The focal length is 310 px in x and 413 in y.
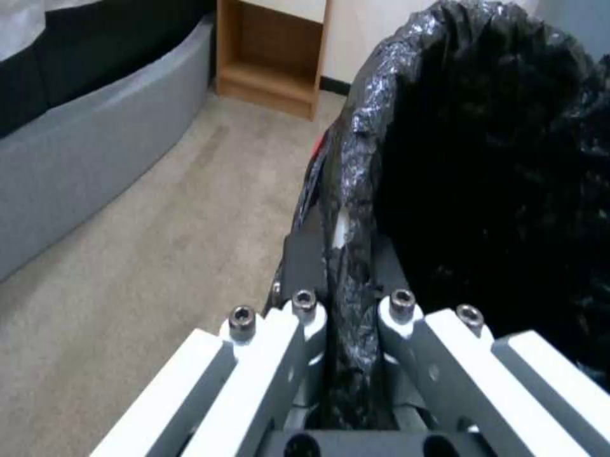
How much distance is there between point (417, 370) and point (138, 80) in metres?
0.813

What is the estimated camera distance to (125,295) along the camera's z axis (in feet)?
1.826

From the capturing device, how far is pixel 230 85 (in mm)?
1175

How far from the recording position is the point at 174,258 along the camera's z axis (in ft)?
2.083

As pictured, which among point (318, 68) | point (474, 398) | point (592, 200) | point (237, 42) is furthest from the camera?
point (237, 42)

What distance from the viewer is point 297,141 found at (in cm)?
106.5

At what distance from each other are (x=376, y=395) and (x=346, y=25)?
56.31 inches

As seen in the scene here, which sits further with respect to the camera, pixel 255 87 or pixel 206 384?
pixel 255 87

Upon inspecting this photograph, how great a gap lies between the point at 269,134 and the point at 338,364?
3.327ft

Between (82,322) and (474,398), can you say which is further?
(82,322)

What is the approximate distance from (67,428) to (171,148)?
603mm

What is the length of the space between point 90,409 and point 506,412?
1.739 ft

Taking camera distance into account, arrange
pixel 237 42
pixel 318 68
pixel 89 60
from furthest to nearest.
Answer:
pixel 237 42, pixel 318 68, pixel 89 60

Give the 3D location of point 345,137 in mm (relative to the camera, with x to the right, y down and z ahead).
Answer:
(15, -25, 116)

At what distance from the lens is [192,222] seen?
712 millimetres

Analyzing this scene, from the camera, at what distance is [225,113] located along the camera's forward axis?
3.568 ft

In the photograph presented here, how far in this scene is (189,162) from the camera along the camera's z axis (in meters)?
0.860

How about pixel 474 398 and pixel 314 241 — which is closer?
pixel 474 398

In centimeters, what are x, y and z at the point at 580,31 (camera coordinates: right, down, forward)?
(100.2, -53.6, 112.2)

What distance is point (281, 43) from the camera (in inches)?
52.10

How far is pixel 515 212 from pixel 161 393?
21.3 cm

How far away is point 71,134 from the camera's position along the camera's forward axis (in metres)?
0.573

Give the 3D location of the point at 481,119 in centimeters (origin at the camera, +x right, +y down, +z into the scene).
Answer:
(9.7, -4.5, 17.1)
